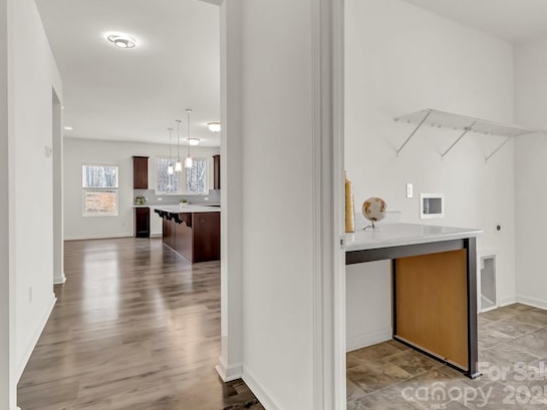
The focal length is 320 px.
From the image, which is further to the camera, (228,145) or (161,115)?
(161,115)

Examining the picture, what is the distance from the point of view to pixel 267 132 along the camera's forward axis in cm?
171

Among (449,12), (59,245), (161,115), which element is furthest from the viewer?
(161,115)

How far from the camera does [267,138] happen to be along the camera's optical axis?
5.62ft

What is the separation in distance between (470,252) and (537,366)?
931mm

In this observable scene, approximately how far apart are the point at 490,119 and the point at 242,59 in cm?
267

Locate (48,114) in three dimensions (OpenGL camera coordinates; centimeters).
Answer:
(-223, 90, -311)

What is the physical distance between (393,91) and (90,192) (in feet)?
27.1

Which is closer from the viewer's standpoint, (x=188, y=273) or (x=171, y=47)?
(x=171, y=47)

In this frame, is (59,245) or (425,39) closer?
(425,39)

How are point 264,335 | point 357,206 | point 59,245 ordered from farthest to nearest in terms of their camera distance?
point 59,245
point 357,206
point 264,335

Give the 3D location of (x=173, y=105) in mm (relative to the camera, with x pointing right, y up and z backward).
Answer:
(-1709, 1685, -5421)

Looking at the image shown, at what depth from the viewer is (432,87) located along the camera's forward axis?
2.87 metres

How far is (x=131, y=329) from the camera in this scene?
2687 millimetres

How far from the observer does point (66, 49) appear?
3281mm

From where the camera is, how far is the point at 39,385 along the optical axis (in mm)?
1847

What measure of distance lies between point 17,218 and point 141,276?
8.86ft

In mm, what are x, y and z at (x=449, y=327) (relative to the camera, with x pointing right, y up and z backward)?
(1154, -808, -2187)

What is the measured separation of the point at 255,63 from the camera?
182 cm

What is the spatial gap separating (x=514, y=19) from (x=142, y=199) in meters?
8.47

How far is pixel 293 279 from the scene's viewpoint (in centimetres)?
150

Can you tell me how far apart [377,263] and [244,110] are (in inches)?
60.1

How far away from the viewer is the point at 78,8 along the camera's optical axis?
258 cm
